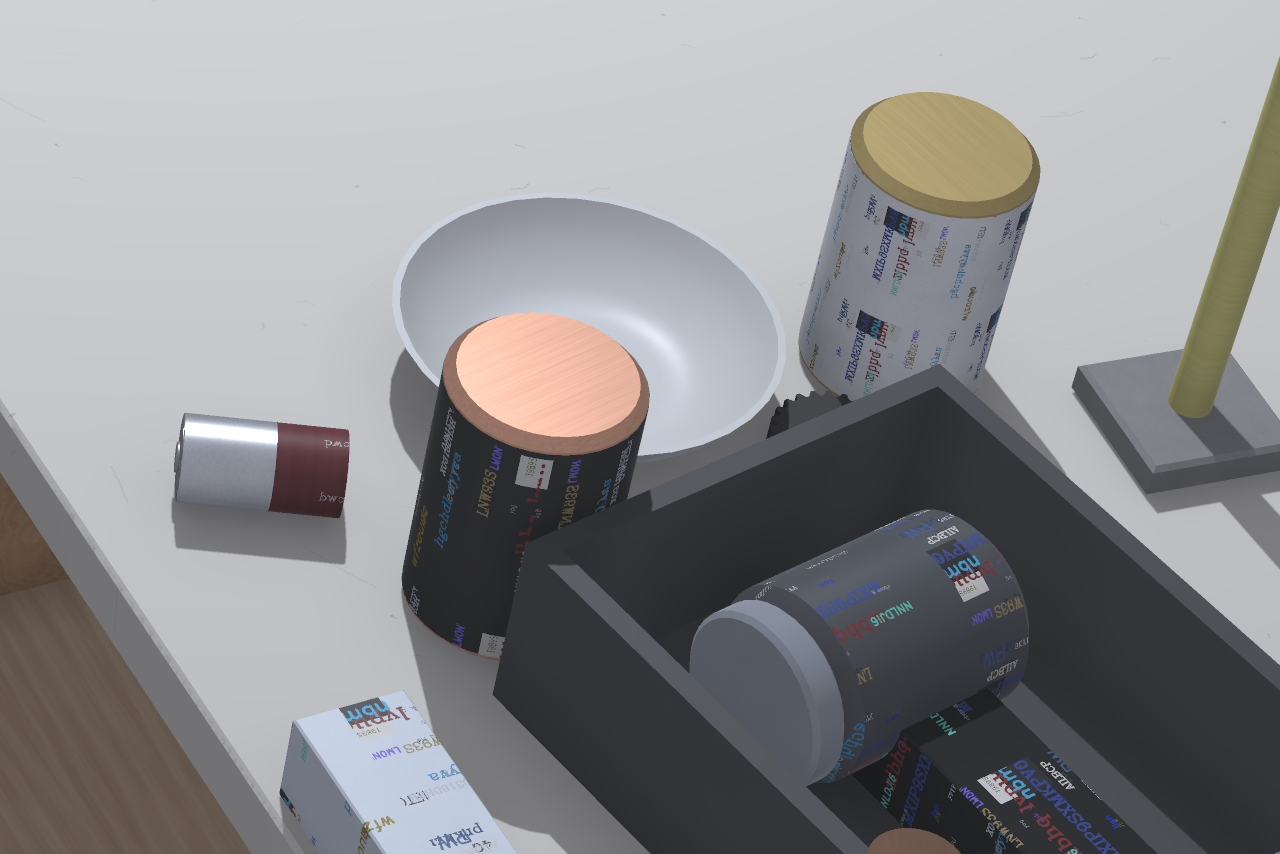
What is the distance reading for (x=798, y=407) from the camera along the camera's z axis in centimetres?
192.7

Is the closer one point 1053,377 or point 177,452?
point 177,452

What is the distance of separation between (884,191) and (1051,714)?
208mm

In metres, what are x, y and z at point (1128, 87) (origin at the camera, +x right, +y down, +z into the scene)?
(0.209, -0.145, 2.140)

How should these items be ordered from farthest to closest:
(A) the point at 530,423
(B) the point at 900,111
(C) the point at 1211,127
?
(C) the point at 1211,127 > (B) the point at 900,111 > (A) the point at 530,423

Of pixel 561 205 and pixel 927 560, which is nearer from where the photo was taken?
pixel 927 560

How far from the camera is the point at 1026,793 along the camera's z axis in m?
1.747

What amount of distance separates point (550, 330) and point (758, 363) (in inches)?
6.41

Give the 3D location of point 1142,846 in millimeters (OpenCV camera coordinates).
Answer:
(175, 146, 1737)

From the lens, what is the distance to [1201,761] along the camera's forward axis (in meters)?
1.804

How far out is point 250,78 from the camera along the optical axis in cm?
203.8

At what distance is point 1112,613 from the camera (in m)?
1.815

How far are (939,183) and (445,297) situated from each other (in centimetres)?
19.9

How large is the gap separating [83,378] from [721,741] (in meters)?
0.328

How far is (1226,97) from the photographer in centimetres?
214.8

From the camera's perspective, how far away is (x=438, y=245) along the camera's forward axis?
1935 millimetres

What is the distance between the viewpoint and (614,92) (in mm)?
2074

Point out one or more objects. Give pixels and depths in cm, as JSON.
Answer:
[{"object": "jar", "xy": [866, 643], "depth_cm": 174.3}]
